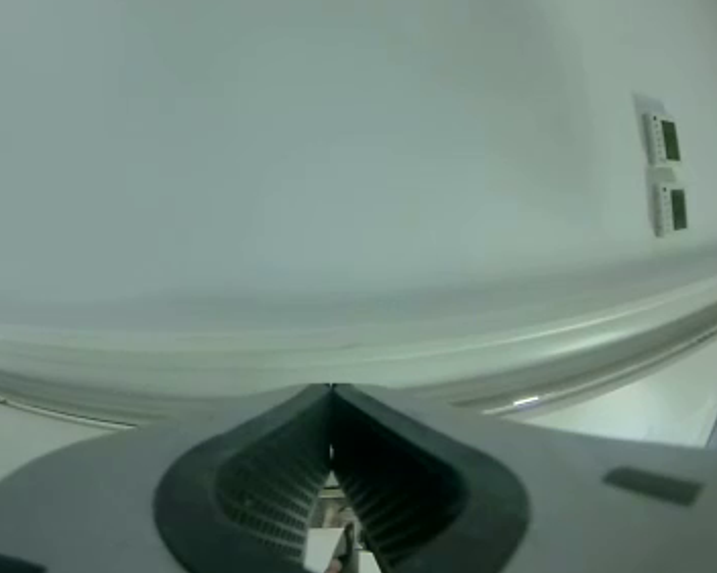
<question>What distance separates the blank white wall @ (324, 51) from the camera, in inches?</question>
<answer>10.9 in</answer>
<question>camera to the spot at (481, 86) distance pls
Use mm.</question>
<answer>309 mm</answer>
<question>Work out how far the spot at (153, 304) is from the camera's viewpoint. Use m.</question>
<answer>0.322 m</answer>
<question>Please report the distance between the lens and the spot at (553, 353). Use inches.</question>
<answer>14.8 in</answer>
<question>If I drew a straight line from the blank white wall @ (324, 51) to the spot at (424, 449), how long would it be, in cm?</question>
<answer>36.4 cm</answer>
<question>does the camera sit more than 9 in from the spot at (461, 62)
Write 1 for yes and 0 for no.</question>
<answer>1</answer>
